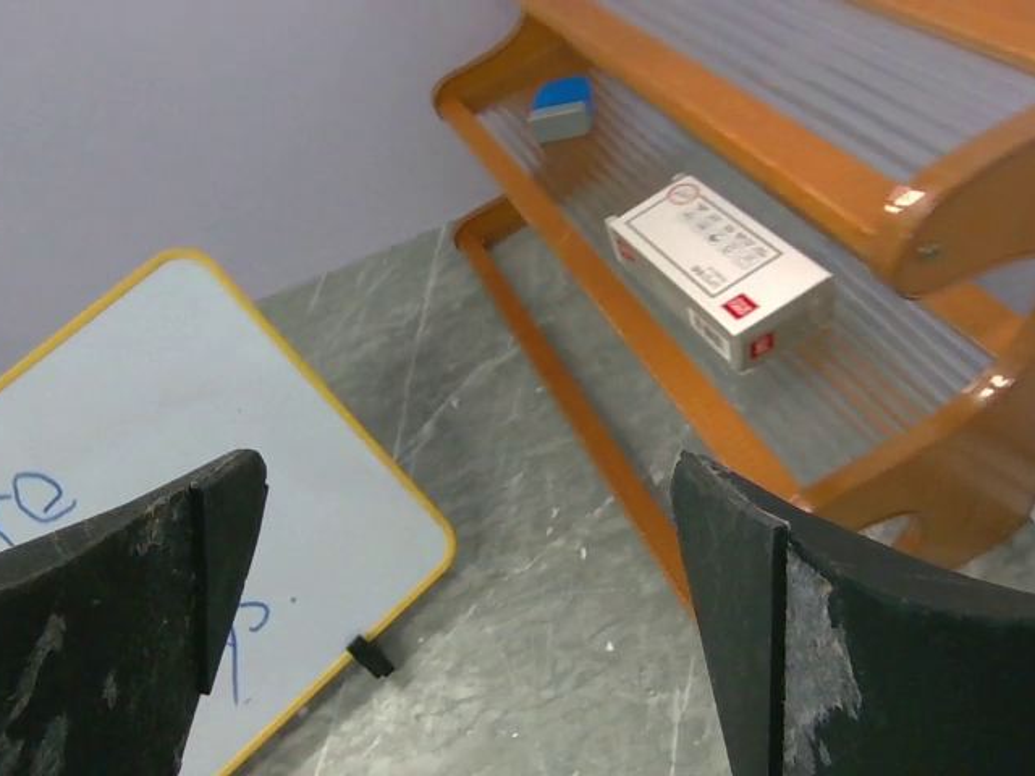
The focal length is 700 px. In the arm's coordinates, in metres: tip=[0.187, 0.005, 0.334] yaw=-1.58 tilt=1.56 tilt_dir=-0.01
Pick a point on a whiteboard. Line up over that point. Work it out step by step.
Whiteboard: at (170, 380)
Spot straight below the gripper: (693, 773)
Error right in the picture ≈ -0.260 m
Error up in the picture ≈ 0.202 m
Picture right, in the arm's axes = (cos(yaw), sin(yaw)) = (cos(-1.58), sin(-1.58)) = (-0.009, -1.000)
Picture up, in the arm's axes = (-sin(yaw), cos(yaw)) = (1.000, -0.009)
Move = error right · picture right + error up · picture up = -0.260 · (-0.009, -1.000) + 0.202 · (1.000, -0.009) = (0.204, 0.258) m
Goal = tip + move = (0.187, 0.005) + (0.204, 0.258) = (0.391, 0.263) m
Length of the move = √(0.204² + 0.258²) = 0.329 m
Lined up before moving (within 0.02 m)? 0.329 ≥ 0.02, so no
